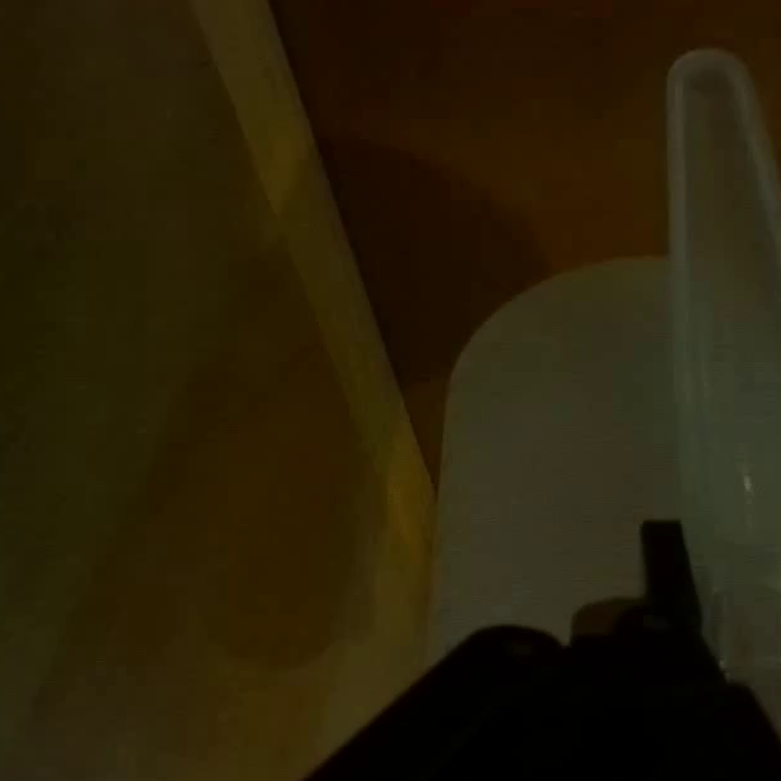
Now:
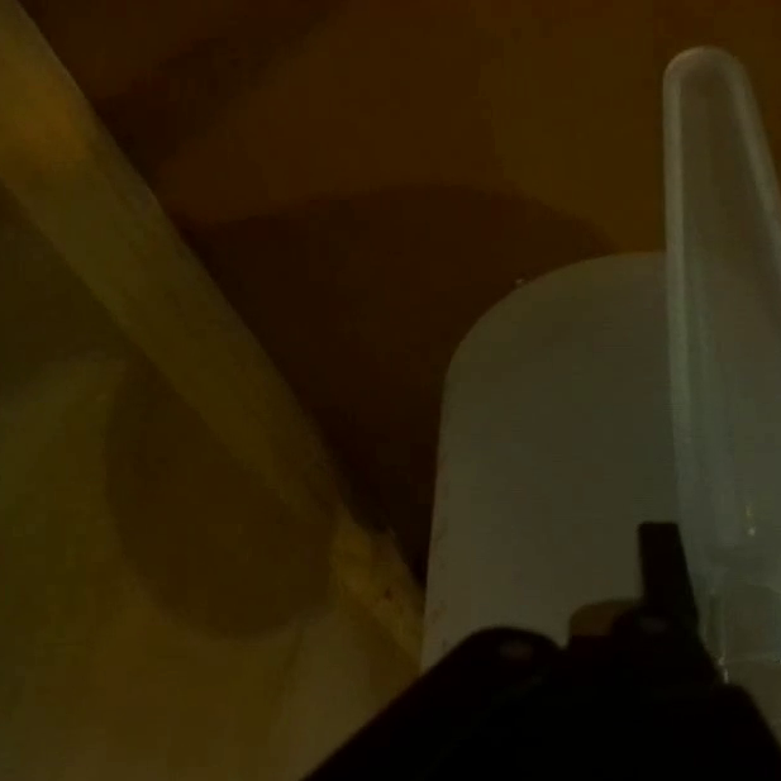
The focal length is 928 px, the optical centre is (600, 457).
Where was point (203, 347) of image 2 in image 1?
[376, 402]
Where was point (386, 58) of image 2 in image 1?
[577, 197]
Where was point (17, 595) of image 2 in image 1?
[254, 573]
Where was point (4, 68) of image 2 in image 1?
[302, 176]
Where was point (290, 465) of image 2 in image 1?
[413, 511]
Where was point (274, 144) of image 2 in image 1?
[472, 250]
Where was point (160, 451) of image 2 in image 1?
[342, 479]
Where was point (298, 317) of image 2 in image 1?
[447, 386]
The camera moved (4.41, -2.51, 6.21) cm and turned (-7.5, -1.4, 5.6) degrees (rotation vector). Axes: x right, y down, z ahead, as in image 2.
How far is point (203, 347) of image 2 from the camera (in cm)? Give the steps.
Same point in image 1: (376, 402)
Lens distortion: small
With the camera's turn undone = (376, 402) rotated by (7.5, 1.4, -5.6) degrees = (386, 301)
Shift in x = 386 - 203 = 183 px
Pixels from centre = 386 - 600 = -214 px
Depth = (focal length * move right - pixels from centre * move ahead) / shift = (928 * 4.41 - (-214) * 6.21) / 183 = (4092.48 - (-1328.94)) / 183 = 5421.42 / 183 = 29.6 cm
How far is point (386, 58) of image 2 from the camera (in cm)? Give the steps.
Same point in image 1: (577, 197)
Lens distortion: small
With the camera's turn undone = (577, 197) rotated by (7.5, 1.4, -5.6) degrees = (567, 63)
Shift in x = 567 - 386 = 181 px
Pixels from centre = 567 - 600 = -33 px
Depth = (focal length * move right - pixels from centre * move ahead) / shift = (928 * 4.41 - (-33) * 6.21) / 181 = (4092.48 - (-204.93)) / 181 = 4297.41 / 181 = 23.7 cm
